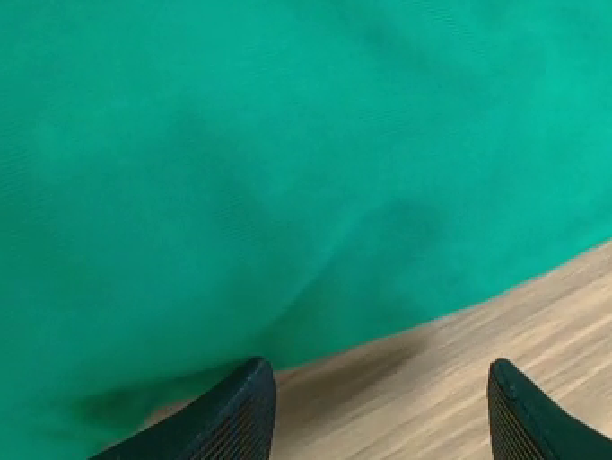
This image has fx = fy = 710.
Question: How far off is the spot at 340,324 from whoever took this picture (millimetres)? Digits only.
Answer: 152

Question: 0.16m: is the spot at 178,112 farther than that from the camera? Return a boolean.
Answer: false

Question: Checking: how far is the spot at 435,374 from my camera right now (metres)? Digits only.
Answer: 0.166

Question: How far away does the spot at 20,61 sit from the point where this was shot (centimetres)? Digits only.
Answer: 11.9

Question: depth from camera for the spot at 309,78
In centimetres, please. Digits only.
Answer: 13.1

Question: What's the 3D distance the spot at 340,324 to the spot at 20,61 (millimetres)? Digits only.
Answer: 76

